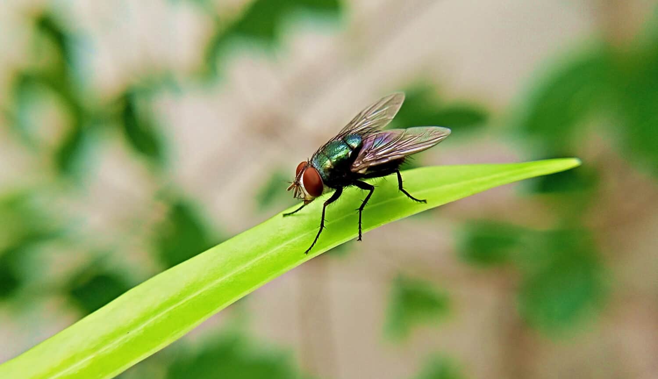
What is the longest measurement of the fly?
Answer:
Approximately 1.1cm.
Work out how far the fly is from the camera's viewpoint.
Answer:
Looks like 4.7cm.
